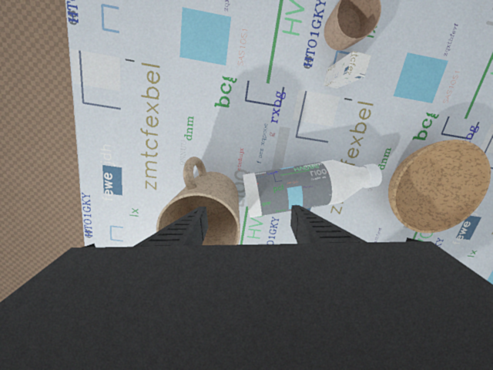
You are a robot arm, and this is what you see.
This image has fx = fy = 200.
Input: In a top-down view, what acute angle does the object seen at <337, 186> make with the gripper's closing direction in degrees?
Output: 8°
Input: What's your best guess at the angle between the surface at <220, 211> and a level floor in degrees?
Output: 0°
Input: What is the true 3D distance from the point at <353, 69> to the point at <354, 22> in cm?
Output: 8.7 centimetres
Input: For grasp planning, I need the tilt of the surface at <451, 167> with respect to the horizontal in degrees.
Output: 47°
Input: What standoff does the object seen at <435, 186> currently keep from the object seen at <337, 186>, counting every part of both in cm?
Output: 2.0 centimetres
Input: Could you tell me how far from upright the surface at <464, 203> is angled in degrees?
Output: 24°
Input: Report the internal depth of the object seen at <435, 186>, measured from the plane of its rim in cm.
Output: 3.5 centimetres
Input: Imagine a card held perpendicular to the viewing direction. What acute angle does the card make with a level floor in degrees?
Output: 16°
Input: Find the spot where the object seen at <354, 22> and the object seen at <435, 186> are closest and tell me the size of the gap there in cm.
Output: 14.8 centimetres
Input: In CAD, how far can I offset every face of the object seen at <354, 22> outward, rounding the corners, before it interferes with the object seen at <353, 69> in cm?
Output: 1.9 centimetres
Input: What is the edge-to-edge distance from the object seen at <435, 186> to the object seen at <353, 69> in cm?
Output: 12.1 centimetres
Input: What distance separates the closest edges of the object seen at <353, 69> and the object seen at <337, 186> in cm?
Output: 8.9 centimetres
